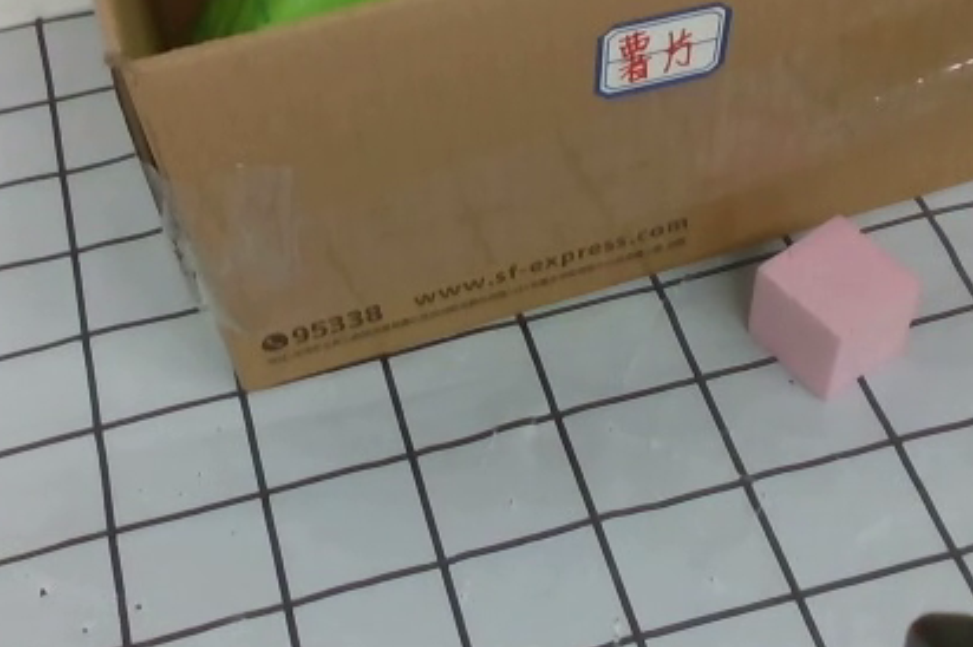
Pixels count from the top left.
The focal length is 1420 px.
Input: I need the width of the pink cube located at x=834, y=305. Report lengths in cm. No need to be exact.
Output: About 5cm, judging by the image.
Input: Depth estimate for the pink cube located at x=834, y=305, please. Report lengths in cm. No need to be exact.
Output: About 43cm.
